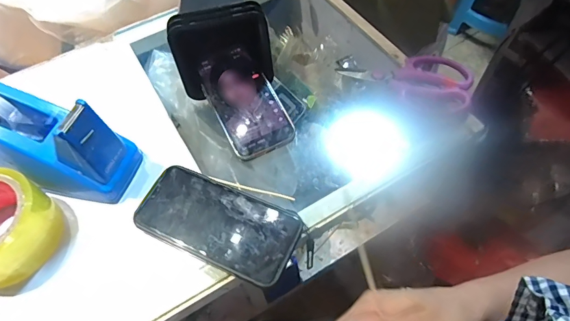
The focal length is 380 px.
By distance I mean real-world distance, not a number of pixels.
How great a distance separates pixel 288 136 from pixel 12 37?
0.969 meters

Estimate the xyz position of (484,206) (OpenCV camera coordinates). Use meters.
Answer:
(0.518, 0.119, 0.991)

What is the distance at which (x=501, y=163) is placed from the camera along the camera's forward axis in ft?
2.981

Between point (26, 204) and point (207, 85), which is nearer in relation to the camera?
point (26, 204)

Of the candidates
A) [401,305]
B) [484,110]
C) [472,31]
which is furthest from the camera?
[472,31]

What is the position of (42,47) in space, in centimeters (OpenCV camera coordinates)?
(-68.2, -31.7, 107.0)

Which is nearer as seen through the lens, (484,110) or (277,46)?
(277,46)

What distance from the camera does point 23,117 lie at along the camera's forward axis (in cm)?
37.8

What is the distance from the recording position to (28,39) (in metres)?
1.033

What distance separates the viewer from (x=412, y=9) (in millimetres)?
708

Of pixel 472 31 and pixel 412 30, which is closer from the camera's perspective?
pixel 412 30

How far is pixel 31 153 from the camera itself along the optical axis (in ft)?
1.204

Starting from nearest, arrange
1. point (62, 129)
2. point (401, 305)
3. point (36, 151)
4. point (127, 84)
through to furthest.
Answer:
point (401, 305)
point (62, 129)
point (36, 151)
point (127, 84)

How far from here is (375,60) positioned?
1.729 ft

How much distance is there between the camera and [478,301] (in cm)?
29.1

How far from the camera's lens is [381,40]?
1.671 feet

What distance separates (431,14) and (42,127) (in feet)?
2.275

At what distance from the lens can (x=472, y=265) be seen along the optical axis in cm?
106.1

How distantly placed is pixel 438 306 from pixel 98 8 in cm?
67.8

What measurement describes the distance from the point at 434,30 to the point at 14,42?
1.052m

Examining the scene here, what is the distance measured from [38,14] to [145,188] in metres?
0.476

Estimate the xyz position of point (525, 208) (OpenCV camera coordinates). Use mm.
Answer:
(581, 115, 919)

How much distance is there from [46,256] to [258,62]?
0.302 meters
